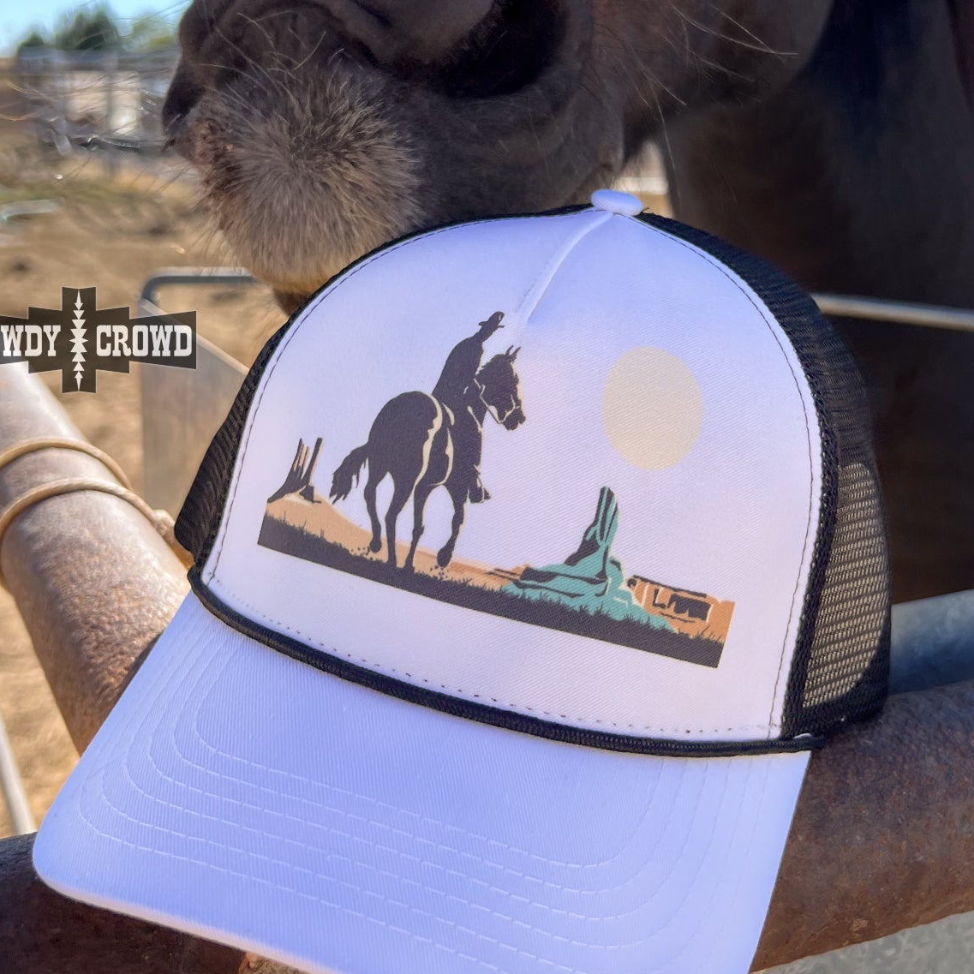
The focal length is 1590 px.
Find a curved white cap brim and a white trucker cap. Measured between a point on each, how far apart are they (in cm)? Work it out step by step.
Curved white cap brim: pixel (426, 857), depth ≈ 37.8 cm
White trucker cap: pixel (508, 637), depth ≈ 41.1 cm
Gap across the image ≈ 5.1 cm
Depth gap = 41.1 − 37.8 = 3.3 cm
Straight-line distance = √(gap across the image² + depth gap²) = √(5.1² + 3.3²) = 6.1 cm
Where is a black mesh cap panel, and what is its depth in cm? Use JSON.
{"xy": [845, 516], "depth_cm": 42.3}
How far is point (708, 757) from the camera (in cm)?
40.2
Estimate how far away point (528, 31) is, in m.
0.56
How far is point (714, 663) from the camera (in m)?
0.41
